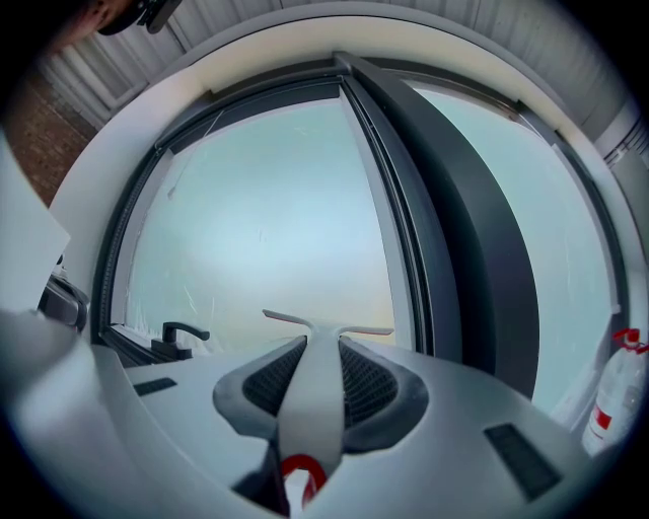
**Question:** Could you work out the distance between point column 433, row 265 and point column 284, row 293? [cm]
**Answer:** 19.6

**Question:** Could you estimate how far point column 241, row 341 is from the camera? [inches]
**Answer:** 8.2

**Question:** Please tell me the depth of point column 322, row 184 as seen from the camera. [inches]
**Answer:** 10.7

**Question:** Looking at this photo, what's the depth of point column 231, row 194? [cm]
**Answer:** 30.2

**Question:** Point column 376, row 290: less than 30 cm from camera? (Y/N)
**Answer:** Y

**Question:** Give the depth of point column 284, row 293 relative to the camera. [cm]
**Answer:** 22.5

